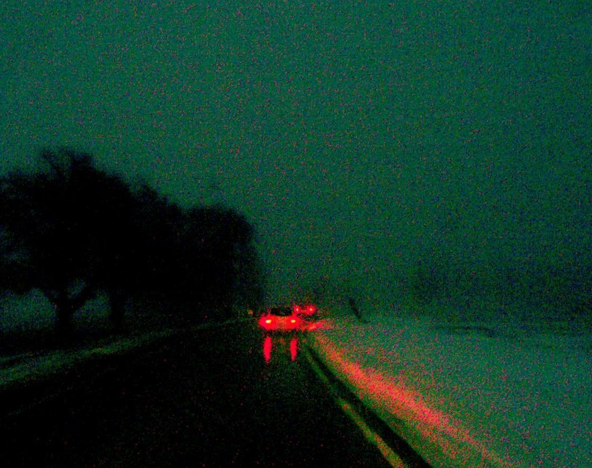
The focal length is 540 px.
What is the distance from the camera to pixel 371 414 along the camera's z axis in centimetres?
719

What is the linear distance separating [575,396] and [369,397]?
10.6 ft

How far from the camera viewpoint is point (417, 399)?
305 inches

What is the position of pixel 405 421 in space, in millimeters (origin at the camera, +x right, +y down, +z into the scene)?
(1371, 2372, 6770)

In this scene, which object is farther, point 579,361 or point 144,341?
point 144,341

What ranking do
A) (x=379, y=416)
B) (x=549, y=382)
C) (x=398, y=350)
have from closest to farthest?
(x=379, y=416), (x=549, y=382), (x=398, y=350)

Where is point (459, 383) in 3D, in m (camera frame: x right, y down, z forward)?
(2.92, 2.71, 9.85)

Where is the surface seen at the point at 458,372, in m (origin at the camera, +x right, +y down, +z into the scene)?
(3.60, 3.10, 12.24)

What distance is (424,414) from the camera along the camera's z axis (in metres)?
6.97

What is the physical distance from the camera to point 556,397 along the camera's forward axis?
8.75 metres

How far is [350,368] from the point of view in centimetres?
1206

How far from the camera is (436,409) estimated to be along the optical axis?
7056 millimetres

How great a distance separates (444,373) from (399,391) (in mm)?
3073

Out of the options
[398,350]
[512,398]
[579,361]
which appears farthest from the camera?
[398,350]

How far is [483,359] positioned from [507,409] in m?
7.90

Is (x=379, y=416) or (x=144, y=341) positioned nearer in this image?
(x=379, y=416)

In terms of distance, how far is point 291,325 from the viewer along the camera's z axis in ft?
85.1

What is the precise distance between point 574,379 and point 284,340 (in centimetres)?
1600

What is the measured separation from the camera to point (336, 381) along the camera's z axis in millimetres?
10319

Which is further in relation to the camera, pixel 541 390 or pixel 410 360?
pixel 410 360

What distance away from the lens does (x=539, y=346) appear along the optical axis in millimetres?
18786

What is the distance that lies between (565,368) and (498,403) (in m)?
6.03

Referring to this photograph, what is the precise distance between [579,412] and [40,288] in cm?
2178
